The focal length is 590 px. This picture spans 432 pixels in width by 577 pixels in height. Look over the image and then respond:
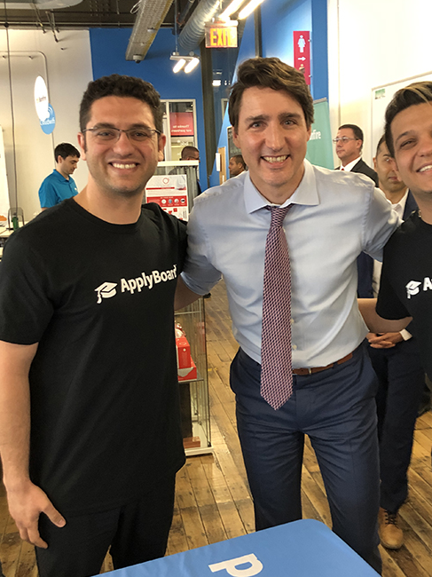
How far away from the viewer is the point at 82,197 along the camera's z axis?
166 cm

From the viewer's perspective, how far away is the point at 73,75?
525 inches

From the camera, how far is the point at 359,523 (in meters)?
1.81

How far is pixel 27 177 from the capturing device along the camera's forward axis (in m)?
13.3

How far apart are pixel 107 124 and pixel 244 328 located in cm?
75

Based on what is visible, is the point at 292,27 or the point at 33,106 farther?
the point at 33,106

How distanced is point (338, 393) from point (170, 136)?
12.6m

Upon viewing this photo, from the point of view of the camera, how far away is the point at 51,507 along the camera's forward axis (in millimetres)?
1541

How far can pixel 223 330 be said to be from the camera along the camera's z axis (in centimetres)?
704

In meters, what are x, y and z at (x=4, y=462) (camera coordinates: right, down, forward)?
(-0.54, 0.45, 1.54)

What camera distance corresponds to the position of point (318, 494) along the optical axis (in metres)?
3.23

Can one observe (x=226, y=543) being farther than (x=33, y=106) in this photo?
No

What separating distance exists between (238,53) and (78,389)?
10.9 meters

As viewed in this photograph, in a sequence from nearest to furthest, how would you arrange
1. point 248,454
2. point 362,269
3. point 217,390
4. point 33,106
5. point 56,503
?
point 56,503 < point 248,454 < point 362,269 < point 217,390 < point 33,106

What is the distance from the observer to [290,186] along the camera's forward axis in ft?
5.90

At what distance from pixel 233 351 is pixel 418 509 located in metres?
3.23

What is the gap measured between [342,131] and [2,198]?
367 inches

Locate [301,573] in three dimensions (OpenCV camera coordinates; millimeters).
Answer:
(183, 612, 1247)

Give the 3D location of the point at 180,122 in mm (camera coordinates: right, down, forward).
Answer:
(-805, -3809, 13864)

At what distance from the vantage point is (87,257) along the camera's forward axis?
5.01 feet

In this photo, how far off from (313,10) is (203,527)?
21.1ft

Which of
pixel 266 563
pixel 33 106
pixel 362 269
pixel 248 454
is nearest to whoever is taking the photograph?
pixel 266 563

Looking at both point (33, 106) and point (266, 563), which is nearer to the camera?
point (266, 563)
